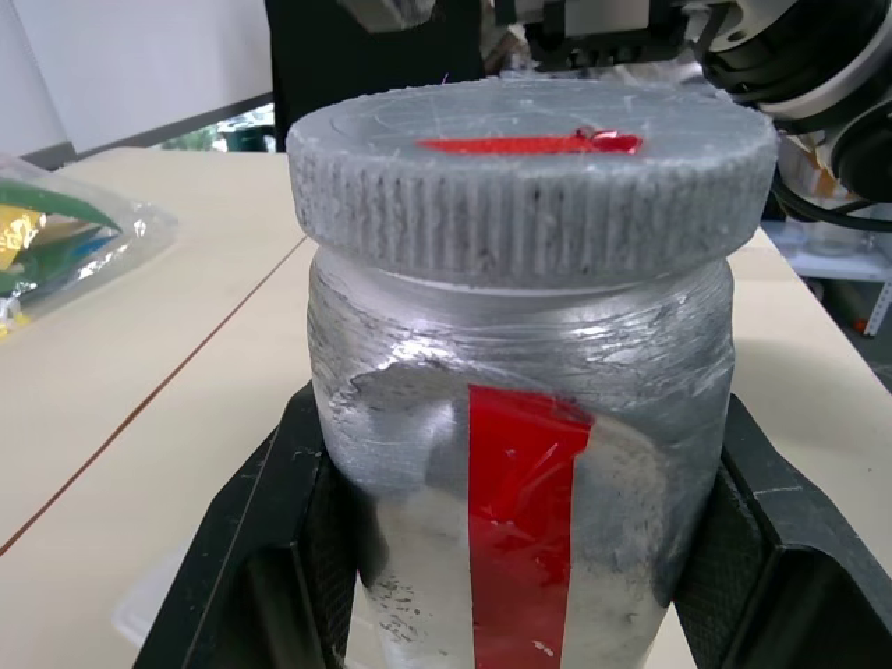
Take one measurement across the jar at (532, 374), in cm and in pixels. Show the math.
Actual span ≈ 4.8 cm
Edge pixels: (312, 374), (731, 374)
Span in the image = 731 - 312 = 419 px
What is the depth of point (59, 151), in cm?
65.3
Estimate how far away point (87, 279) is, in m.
0.330
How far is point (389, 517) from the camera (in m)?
0.064
